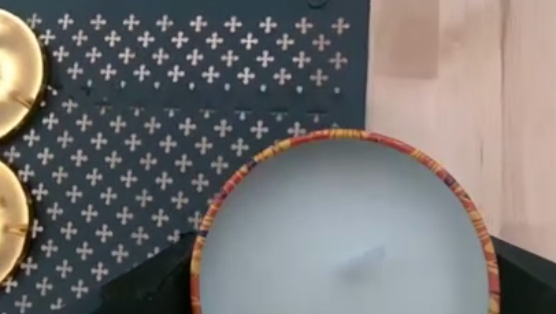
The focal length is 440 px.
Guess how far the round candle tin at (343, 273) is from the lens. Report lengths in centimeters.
Somewhere near 8.3 centimeters.
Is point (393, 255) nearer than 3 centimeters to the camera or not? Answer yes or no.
no
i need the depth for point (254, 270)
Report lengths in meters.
I'd say 0.084 meters.
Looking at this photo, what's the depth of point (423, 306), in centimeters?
7.9 centimeters from the camera.
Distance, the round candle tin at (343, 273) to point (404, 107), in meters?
0.261 meters or so.
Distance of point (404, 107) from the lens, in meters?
About 0.324 meters from the camera.
